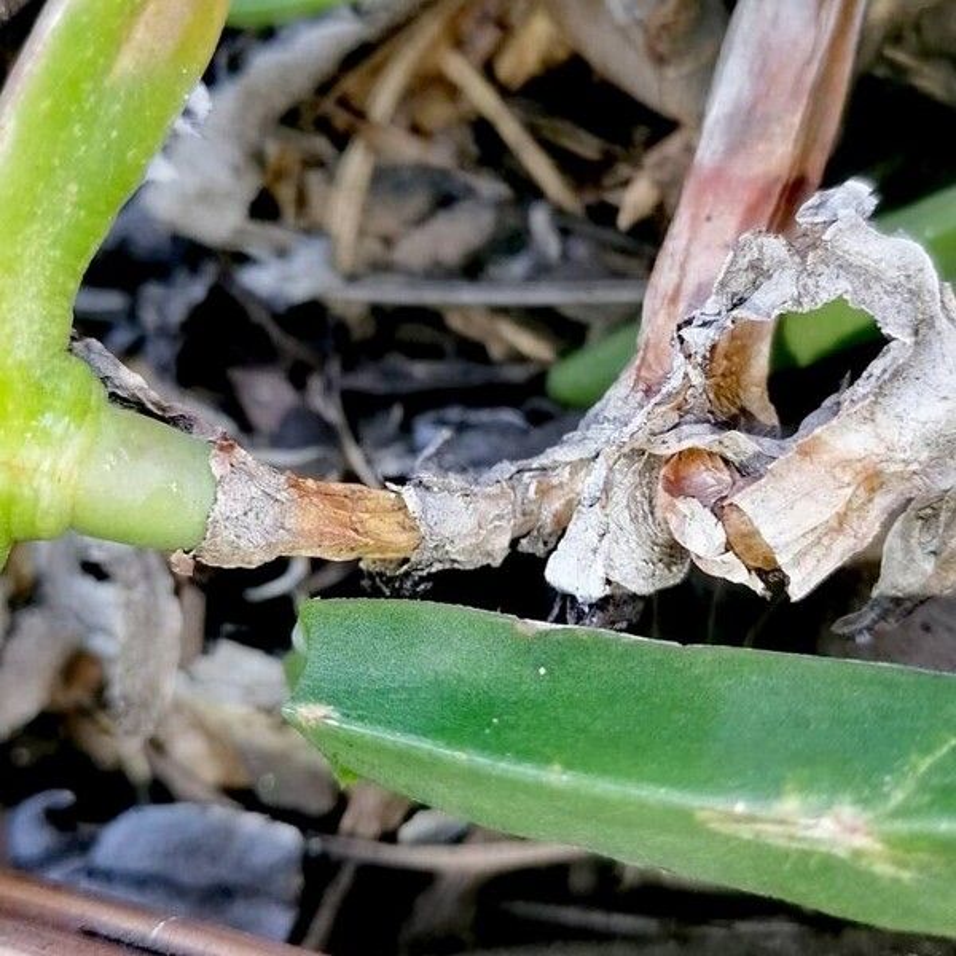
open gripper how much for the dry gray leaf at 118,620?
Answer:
Around 11 millimeters
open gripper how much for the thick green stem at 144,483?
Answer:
Around 11 millimeters
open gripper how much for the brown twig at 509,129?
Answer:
Around 3 millimeters
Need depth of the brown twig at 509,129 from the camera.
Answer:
Around 219 millimeters
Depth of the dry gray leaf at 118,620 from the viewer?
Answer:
Around 204 millimeters
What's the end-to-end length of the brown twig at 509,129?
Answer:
Around 24 millimeters
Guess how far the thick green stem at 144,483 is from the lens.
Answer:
Around 153 millimeters
